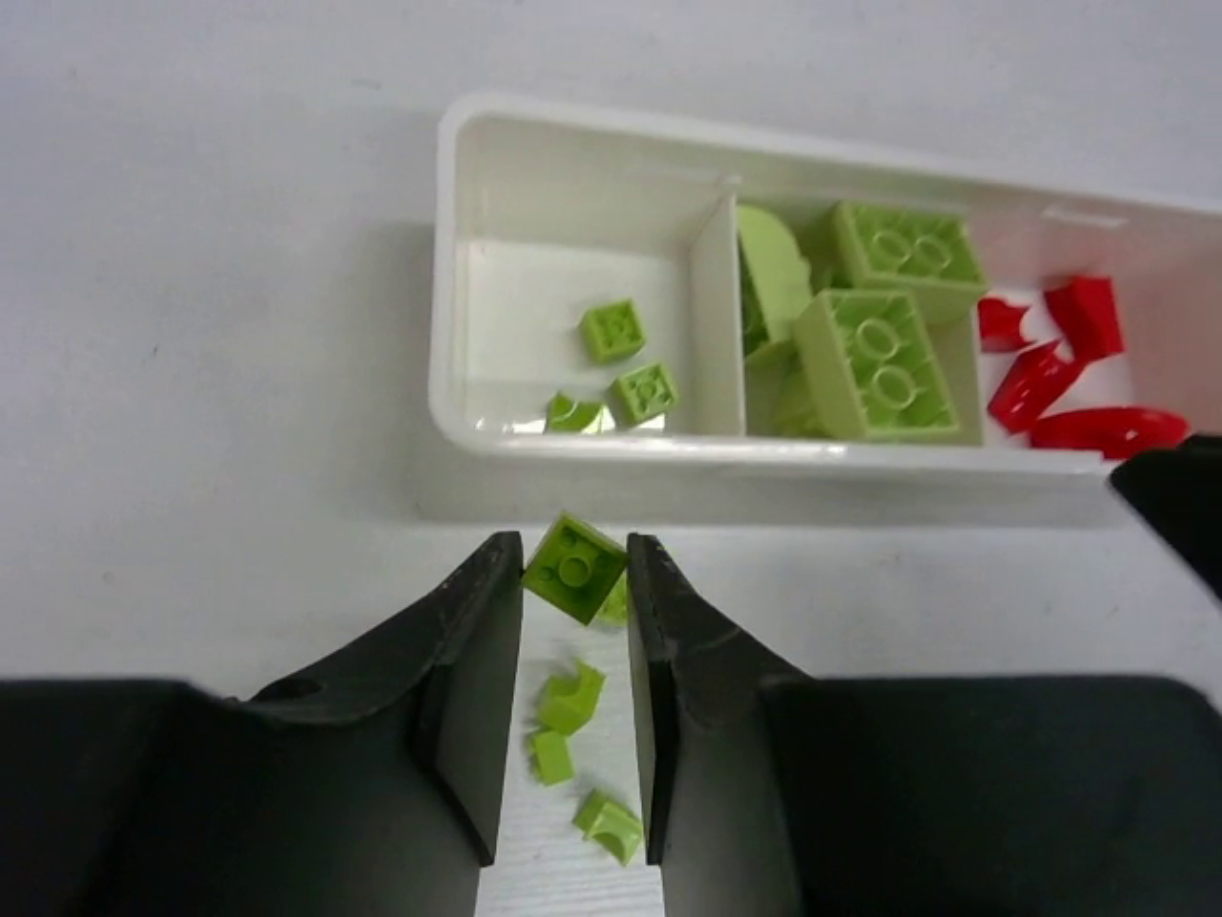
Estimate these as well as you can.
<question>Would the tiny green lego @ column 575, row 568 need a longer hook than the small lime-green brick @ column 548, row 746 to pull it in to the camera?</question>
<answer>No.</answer>
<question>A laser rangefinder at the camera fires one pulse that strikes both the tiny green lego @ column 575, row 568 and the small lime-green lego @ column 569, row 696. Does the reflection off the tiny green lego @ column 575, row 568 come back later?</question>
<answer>No.</answer>
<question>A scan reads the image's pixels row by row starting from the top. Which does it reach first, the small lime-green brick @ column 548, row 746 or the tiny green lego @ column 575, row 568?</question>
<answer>The tiny green lego.</answer>
